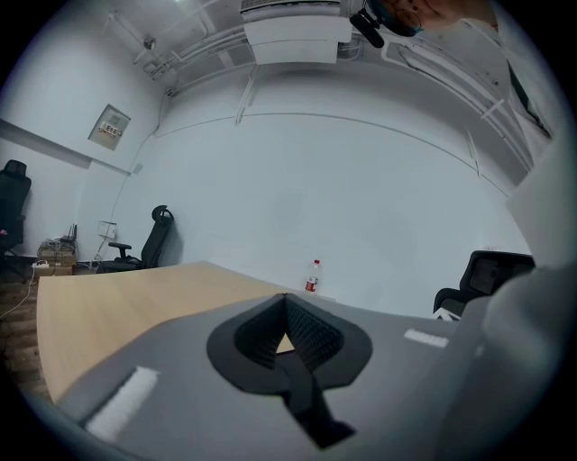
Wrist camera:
Using depth, how far is pixel (405, 222) from the bottle at (312, 276)? Not visible? Then just say 'skip'.
Answer: Estimated: 75.9 centimetres.
Does pixel (388, 254) appear deeper in the image than pixel (342, 146)? (yes/no)
Answer: no
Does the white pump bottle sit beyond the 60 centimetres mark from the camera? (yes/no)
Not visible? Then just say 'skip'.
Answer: skip
